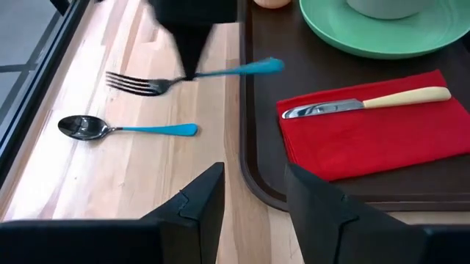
### Gripper needs to go left or right to reach the spoon near (84, 127)?
left

### Checking alignment with the blue handle near (186, 129): does the arm go left or right?
left

### Under 160 mm from my fingertips to the cream-handled knife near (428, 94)? (Y/N)
N

### How far away along the pointing direction is the red napkin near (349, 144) from the gripper fingertips?
171 mm

